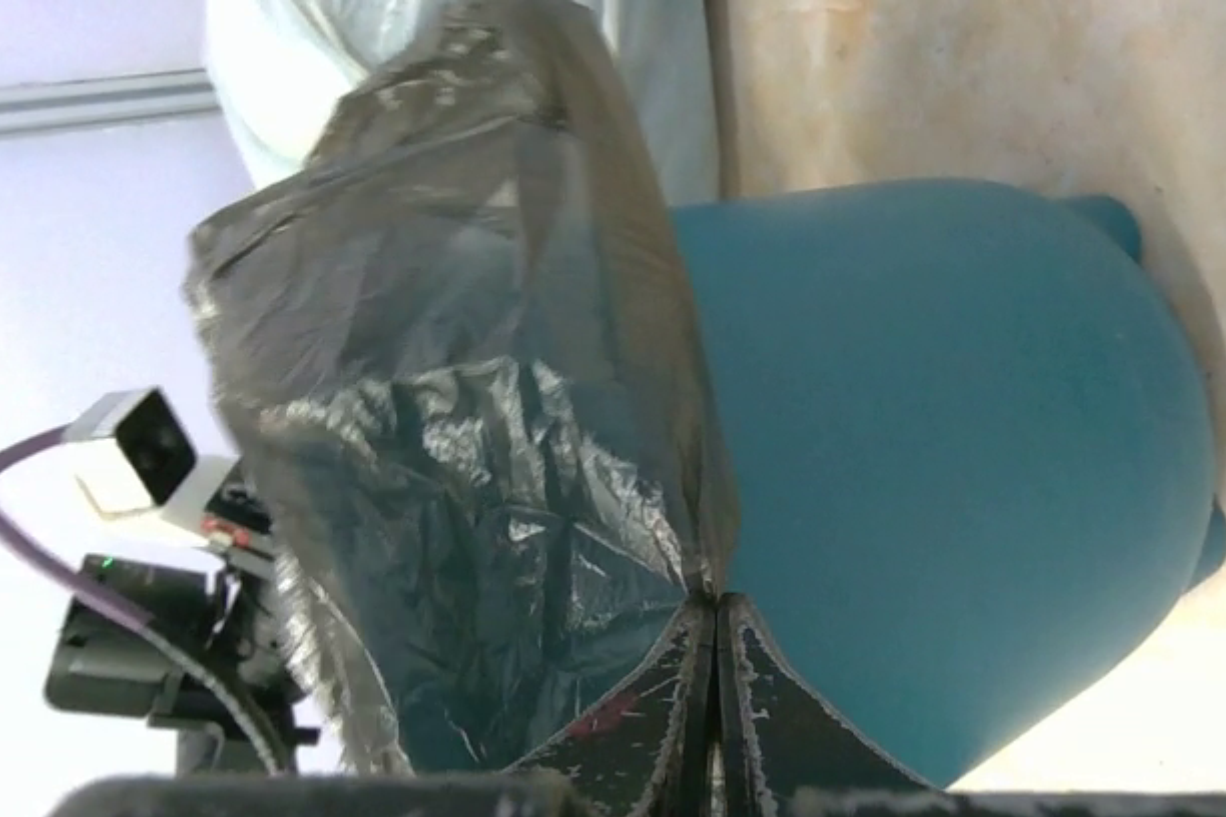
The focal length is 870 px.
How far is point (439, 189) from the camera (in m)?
0.160
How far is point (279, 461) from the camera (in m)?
0.154
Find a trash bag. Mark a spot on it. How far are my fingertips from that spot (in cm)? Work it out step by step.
Where the fingertips would meet: pixel (718, 606), depth ≈ 14.9 cm
Trash bag: pixel (443, 299), depth ≈ 15.4 cm
Forward = object depth - fingertip depth = 15.4 - 14.9 = 0.5 cm
Right of the fingertips ≈ -4.9 cm
Down from the fingertips ≈ -5.4 cm
Straight-line distance = √(forward² + right² + down²) = √(0.5² + (-4.9)² + (-5.4)²) = 7.3 cm
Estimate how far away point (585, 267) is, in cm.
15.4
